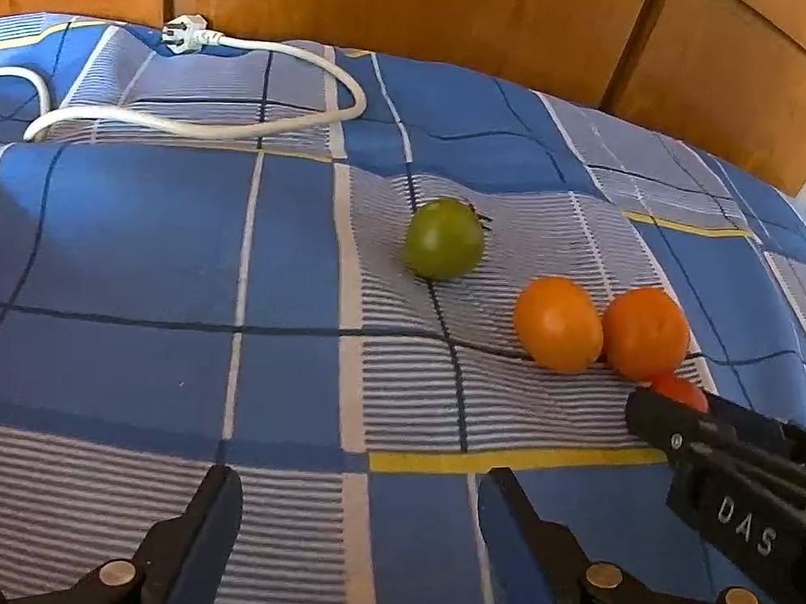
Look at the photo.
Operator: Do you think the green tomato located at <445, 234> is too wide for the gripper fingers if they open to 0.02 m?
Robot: Yes
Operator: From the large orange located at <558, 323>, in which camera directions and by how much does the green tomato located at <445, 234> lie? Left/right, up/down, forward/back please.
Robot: Left by 0.039 m, up by 0.035 m, forward by 0.016 m
